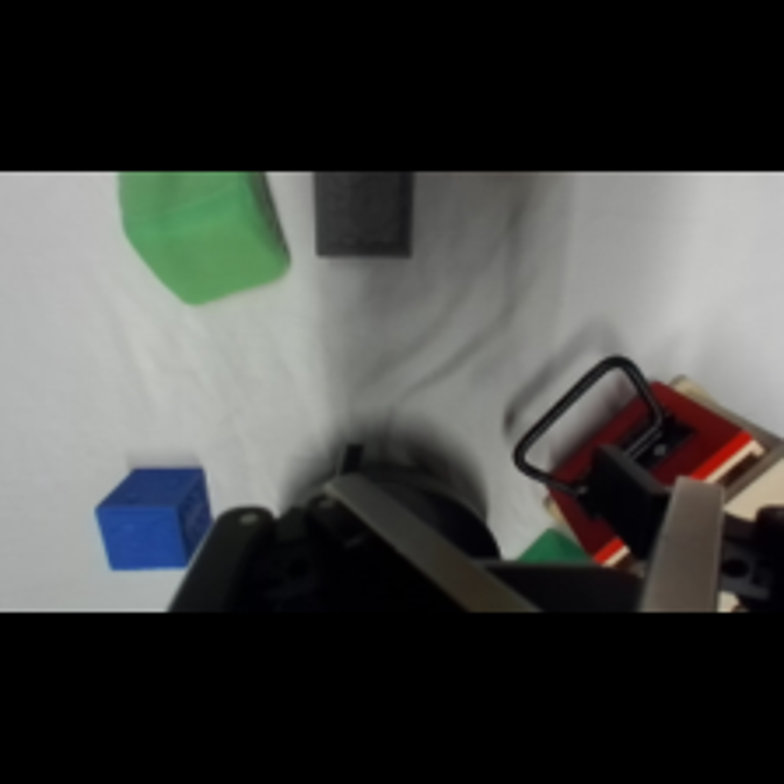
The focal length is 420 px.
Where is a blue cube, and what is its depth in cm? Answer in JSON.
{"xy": [155, 519], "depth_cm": 30.1}
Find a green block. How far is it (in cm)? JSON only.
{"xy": [204, 229], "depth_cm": 24.4}
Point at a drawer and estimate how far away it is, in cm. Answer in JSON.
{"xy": [673, 463], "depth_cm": 27.1}
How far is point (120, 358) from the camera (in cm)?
31.3
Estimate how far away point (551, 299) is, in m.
0.307
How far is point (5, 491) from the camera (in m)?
0.350
